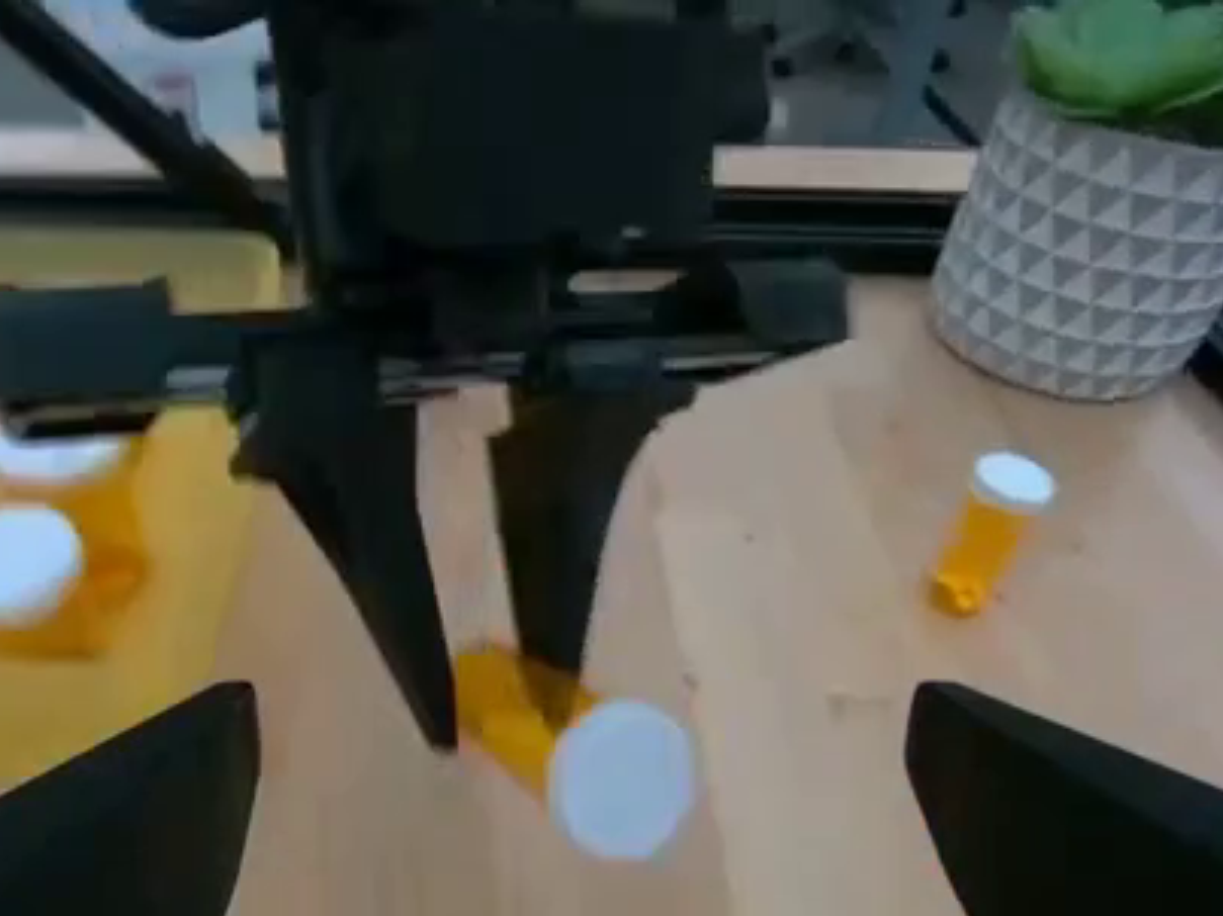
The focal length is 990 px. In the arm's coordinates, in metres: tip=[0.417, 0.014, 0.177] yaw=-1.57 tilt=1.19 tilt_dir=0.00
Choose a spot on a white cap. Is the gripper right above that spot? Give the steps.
White cap: pixel (620, 759)
Spot straight below the gripper: below the picture
Error right in the picture ≈ 0.012 m
Error up in the picture ≈ 0.030 m
Picture right, in the arm's axes = (cos(yaw), sin(yaw)) = (cos(-1.57), sin(-1.57)) = (0.001, -1.000)
Picture up, in the arm's axes = (-sin(yaw), cos(yaw)) = (1.000, 0.001)
Move = error right × picture right + error up × picture up = 0.012 × (0.001, -1.000) + 0.030 × (1.000, 0.001) = (0.030, -0.012) m
Goal = tip + move = (0.417, 0.014) + (0.030, -0.012) = (0.447, 0.002) m
Distance to move = √(0.030² + (-0.012)²) = 0.032 m
Lined up (within 0.02 m)? 0.032 ≥ 0.02, so no
